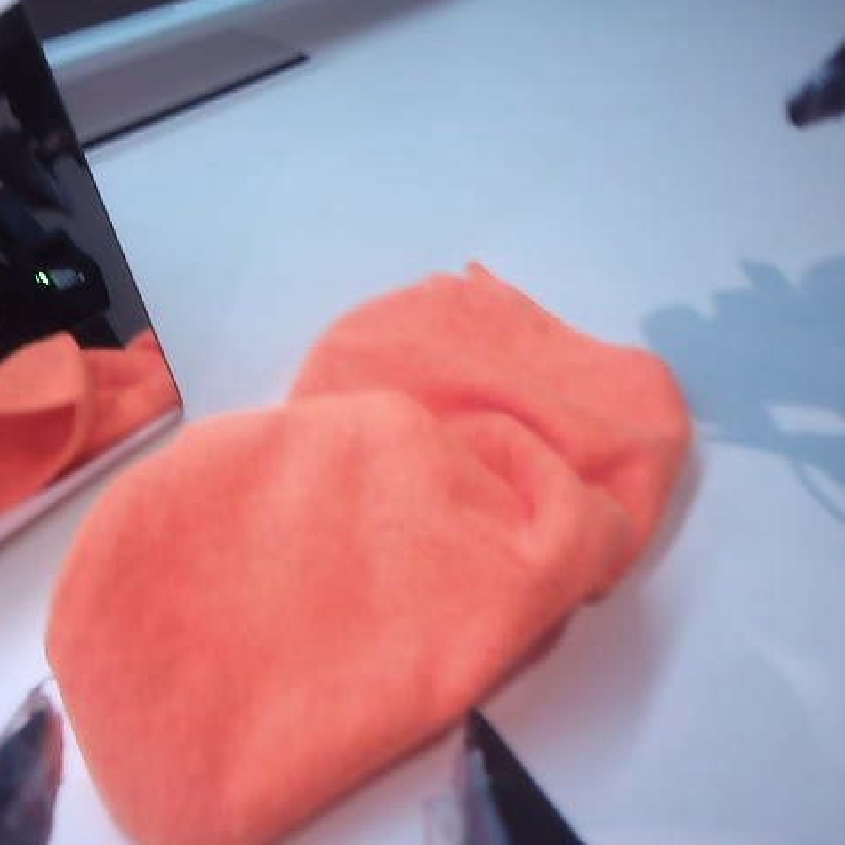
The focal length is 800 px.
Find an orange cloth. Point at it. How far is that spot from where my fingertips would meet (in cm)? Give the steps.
Where the fingertips would meet: at (254, 743), depth ≈ 9.5 cm
Orange cloth: at (292, 595), depth ≈ 23.1 cm
Forward = object depth - fingertip depth = 23.1 - 9.5 = 13.6 cm
Right of the fingertips ≈ -0.2 cm
Down from the fingertips ≈ 1.2 cm
Straight-line distance = √(forward² + right² + down²) = √(13.6² + (-0.2)² + 1.2²) = 13.7 cm
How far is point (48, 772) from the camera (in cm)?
9.3
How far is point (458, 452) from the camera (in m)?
0.256
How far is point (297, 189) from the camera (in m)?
0.486
